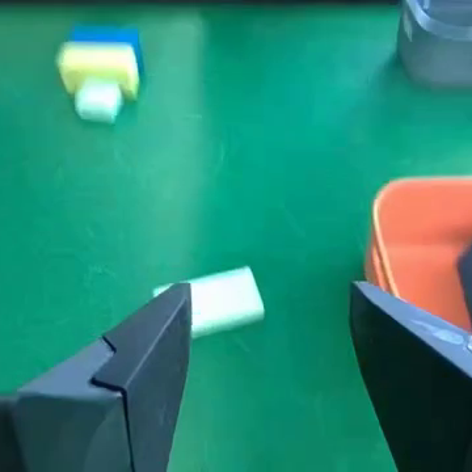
- In a top-bottom mirrored copy of this photo, which side shows the orange tray seen at (433, 211), right or left?
= right
- Shifting the gripper to the camera's left: is that moving closer to the dark blue block seen at (87, 33)?
= yes
